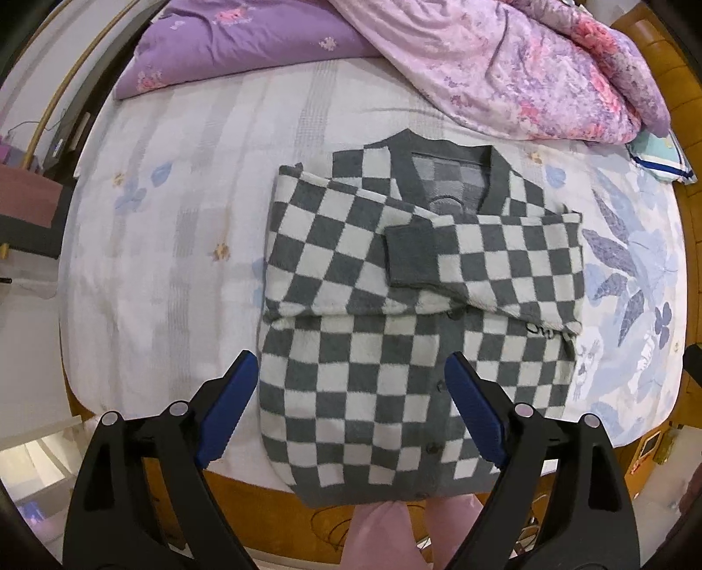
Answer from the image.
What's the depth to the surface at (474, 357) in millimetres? Relative to the camera, the surface at (474, 357) sits at a depth of 387 mm.
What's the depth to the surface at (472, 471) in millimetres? Relative to the camera, the surface at (472, 471) sits at a depth of 372 mm.
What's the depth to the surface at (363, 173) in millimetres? Relative to the camera, the surface at (363, 173) sits at a depth of 410 mm.
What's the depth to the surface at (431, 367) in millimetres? Relative to the camera, the surface at (431, 367) sits at a depth of 387 mm.
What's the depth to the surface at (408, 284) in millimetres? Relative to the camera, the surface at (408, 284) sits at a depth of 385 mm.
